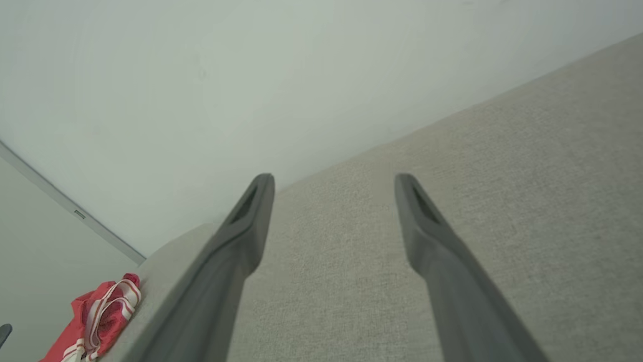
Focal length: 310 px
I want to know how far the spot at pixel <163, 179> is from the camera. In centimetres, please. It's 84.8 centimetres away.
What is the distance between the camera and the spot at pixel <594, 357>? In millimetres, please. The camera is 156 millimetres from the spot at pixel <594, 357>.
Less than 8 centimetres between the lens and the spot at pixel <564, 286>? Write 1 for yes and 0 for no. 0
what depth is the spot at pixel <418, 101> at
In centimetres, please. About 57.7 centimetres.
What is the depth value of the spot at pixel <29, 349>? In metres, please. It's about 0.788 metres away.
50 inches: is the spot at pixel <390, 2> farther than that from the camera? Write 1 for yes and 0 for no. 0
